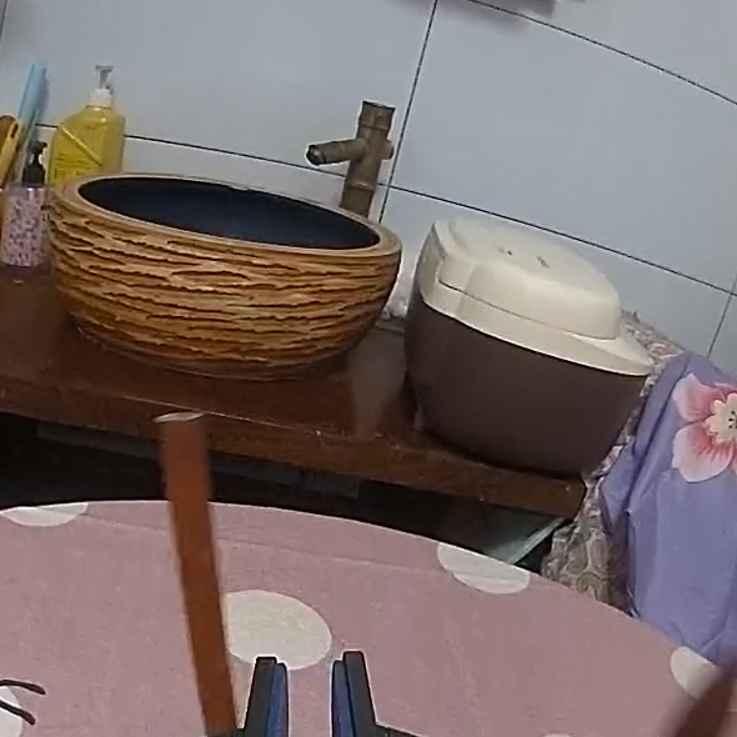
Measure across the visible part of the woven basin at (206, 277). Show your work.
True size: about 33.9 cm
Edge pixels: (51, 249), (381, 309)
Size in the image = sqrt((381 - 51)^2 + (309 - 249)^2) = 335 px
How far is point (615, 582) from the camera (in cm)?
74.2
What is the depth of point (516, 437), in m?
0.687
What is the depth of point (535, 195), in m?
1.037
